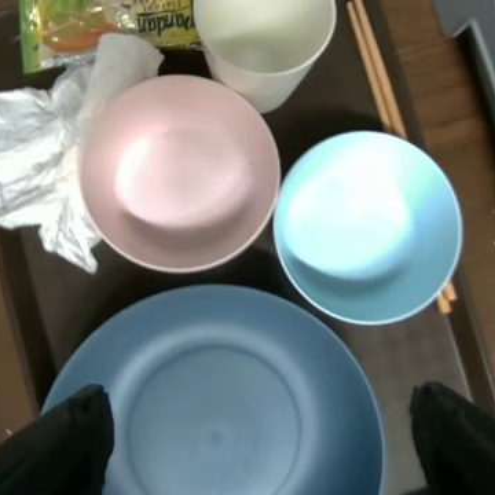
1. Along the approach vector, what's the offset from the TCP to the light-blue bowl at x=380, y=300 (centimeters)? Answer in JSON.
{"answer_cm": 18.3}
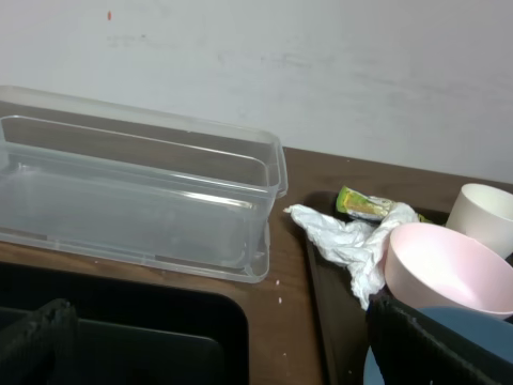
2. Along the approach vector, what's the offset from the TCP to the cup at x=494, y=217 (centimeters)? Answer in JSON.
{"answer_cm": 22.8}
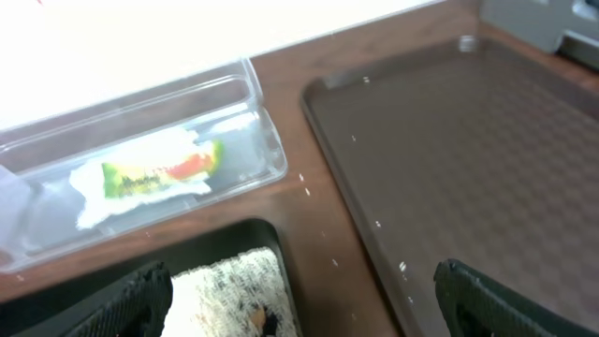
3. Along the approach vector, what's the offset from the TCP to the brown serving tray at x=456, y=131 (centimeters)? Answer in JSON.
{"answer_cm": 25.7}
